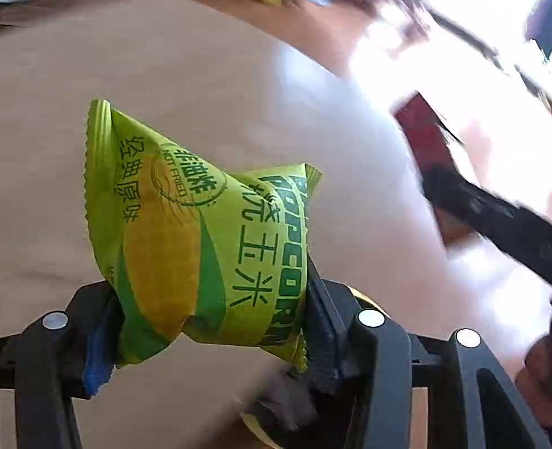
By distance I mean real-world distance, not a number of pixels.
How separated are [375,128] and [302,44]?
1.266m

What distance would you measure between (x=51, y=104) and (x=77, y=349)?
0.973 ft

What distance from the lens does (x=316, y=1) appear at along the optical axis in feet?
6.226

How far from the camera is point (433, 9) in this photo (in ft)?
7.539

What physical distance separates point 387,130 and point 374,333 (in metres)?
0.350

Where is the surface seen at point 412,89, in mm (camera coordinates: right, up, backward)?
(677, 602, -1469)

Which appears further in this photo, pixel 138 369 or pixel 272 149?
pixel 272 149

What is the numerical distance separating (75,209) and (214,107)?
171 mm

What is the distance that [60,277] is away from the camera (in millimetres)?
189

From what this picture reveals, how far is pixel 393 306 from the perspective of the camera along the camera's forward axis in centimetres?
25.3

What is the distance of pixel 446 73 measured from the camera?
179.1 cm

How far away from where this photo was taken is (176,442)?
0.528ft

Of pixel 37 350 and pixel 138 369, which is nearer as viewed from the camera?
pixel 37 350

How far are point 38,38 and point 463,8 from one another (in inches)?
120.74

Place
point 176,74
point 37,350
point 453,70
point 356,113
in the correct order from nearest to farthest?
point 37,350 < point 176,74 < point 356,113 < point 453,70

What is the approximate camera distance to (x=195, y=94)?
0.327 m

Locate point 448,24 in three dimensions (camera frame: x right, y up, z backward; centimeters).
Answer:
(157.0, 157.3, -231.8)

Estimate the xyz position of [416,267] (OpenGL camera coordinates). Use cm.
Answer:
(12.2, -4.0, -28.0)

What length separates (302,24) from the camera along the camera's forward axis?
5.213 feet

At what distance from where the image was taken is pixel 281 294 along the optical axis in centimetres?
9.2

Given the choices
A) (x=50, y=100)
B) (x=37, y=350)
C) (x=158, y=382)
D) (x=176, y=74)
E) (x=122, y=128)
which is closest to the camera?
(x=37, y=350)

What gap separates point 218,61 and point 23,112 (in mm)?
233

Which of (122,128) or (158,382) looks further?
(158,382)
